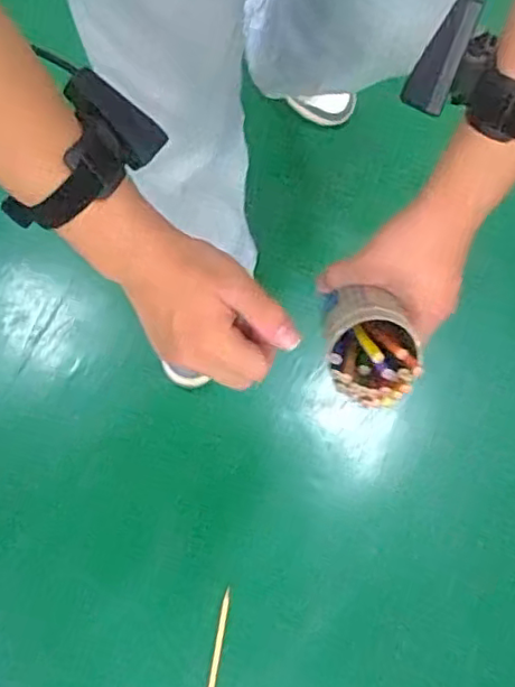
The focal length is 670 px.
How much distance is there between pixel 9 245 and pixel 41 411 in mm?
284

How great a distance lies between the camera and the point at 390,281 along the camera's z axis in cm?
49.5

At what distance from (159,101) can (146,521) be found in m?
0.66

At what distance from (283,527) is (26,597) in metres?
0.41

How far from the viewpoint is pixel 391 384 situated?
457 millimetres

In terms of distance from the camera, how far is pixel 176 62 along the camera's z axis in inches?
22.43

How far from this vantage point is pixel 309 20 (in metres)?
0.80

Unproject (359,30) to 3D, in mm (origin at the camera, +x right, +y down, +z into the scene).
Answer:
(106, -323, 711)

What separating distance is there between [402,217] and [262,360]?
0.15 meters

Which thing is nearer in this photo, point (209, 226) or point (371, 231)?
point (209, 226)

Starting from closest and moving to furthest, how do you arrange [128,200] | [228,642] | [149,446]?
[128,200] → [228,642] → [149,446]

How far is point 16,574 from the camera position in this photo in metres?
1.00

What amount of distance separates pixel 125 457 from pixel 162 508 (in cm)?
10.0

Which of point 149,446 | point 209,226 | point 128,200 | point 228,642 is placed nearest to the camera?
point 128,200

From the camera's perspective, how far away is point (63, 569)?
1.01 meters

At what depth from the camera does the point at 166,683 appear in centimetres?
95.3

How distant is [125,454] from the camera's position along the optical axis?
1.06 m

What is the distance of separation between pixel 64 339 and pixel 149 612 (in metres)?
0.46

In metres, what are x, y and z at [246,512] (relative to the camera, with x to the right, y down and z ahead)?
(-0.017, 0.260, 1.020)

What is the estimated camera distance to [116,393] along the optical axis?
1.09 m

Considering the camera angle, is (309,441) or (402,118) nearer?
(309,441)

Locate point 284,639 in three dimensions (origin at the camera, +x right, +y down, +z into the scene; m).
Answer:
(0.041, 0.441, 0.987)

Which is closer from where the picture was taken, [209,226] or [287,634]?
[209,226]
